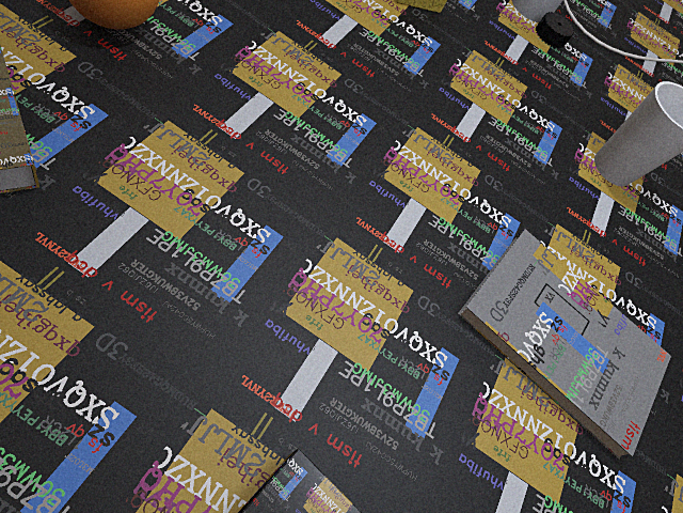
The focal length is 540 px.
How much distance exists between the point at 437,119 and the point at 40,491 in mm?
474

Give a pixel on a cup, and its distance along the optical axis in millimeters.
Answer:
[645,137], 565 millimeters

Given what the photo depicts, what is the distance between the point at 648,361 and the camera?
490 millimetres

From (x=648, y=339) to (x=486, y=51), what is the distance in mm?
382

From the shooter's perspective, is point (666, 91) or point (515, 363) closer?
point (515, 363)

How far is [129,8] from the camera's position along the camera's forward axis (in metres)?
0.455

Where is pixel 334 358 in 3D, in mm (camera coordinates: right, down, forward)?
(-5, 77, 409)

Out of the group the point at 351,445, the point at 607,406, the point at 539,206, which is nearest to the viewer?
the point at 351,445

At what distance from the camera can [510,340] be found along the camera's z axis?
45.1 centimetres

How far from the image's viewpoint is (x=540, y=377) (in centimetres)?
45.1

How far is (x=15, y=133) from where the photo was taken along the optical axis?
38.2 centimetres

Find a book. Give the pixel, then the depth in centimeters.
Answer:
(569, 342), 47.1 centimeters

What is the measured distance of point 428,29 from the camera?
0.653 m

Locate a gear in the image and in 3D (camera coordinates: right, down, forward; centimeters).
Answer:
(554, 30), at (27.7, -29.4, 70.8)

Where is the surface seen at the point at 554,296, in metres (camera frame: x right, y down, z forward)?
(0.192, 0.036, 0.491)

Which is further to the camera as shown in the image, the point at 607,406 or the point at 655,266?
the point at 655,266

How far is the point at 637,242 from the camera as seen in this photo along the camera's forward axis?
0.590 metres

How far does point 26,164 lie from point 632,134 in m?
0.567

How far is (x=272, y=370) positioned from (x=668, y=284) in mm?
437

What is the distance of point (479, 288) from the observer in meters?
0.486
